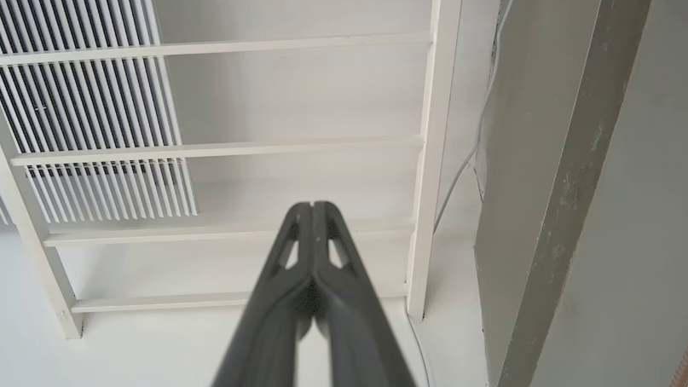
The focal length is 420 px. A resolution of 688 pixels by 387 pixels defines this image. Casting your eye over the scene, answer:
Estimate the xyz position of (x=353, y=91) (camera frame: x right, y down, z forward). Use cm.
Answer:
(2.2, -24.5, 99.9)

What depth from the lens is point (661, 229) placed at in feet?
1.971

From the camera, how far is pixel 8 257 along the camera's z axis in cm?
102.4

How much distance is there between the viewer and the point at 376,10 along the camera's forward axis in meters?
0.912

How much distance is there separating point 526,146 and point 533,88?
4.20 inches

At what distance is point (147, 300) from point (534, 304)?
84.9 cm

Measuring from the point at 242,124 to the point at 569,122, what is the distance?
27.33 inches

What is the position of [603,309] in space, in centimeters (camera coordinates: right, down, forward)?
(42.6, 19.2, 72.9)

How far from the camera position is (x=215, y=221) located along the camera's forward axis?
1.055 m

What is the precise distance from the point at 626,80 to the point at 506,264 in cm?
42.2

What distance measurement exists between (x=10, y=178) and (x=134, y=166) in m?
0.236

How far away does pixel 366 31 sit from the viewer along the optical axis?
932 mm

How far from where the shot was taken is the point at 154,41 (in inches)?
27.91

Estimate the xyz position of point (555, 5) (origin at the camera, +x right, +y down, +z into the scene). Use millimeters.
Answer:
(332, -297, 675)

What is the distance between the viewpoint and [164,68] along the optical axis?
73.2 centimetres

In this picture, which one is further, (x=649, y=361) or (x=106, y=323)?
(x=106, y=323)

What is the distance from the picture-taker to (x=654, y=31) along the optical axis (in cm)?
58.1

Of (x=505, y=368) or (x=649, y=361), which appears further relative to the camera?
(x=505, y=368)

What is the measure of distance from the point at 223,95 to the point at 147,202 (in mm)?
309

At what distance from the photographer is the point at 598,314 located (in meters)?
0.743
